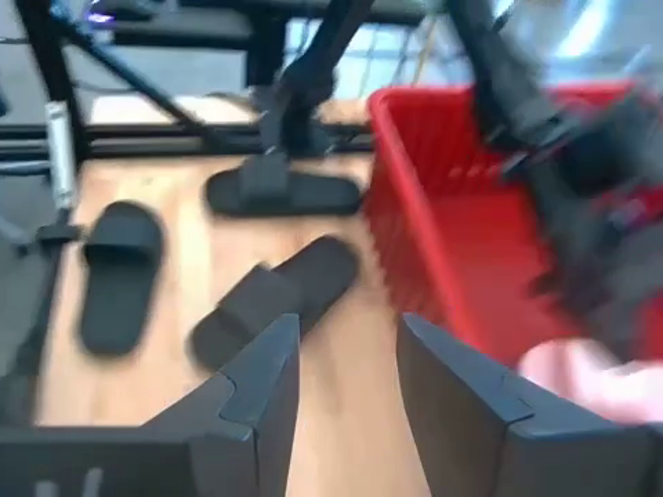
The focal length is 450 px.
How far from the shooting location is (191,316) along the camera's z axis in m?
0.56

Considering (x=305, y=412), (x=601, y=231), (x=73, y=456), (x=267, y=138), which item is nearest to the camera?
(x=73, y=456)

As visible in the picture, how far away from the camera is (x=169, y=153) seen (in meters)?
0.74

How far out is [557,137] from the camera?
0.40 metres

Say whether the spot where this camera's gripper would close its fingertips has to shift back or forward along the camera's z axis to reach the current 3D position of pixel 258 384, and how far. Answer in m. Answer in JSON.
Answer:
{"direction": "back", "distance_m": 0.042}

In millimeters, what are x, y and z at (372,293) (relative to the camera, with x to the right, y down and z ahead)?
(57, 64, 635)

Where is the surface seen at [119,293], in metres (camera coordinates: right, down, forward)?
(-0.263, 0.056, 0.538)

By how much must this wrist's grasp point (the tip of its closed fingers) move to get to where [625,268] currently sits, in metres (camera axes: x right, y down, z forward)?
(0.217, -0.004, 0.237)

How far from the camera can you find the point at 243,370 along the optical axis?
0.07m

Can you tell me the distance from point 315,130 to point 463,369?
75.9 cm

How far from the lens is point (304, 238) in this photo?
2.234ft

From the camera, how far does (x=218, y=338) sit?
1.718 feet

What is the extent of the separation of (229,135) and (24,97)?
71.41 inches

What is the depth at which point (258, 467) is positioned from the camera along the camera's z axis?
0.189 feet

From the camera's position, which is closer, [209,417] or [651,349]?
[209,417]

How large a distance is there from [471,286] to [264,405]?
24.85 inches

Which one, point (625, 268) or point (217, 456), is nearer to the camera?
point (217, 456)

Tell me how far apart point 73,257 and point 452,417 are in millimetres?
636

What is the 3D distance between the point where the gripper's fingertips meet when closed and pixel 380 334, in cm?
49.7

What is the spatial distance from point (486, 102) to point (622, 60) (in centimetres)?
368.5

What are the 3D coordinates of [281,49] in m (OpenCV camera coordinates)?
(-0.113, -0.443, 0.985)

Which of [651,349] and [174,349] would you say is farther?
[651,349]

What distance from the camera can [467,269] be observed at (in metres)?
0.67

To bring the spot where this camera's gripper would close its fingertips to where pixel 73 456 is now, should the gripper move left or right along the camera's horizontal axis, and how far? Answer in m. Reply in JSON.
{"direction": "left", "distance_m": 0.025}

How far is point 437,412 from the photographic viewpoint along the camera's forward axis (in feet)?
0.27

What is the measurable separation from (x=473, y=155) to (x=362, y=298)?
289 mm

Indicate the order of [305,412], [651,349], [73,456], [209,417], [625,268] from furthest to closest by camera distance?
[651,349] > [305,412] > [625,268] > [209,417] > [73,456]
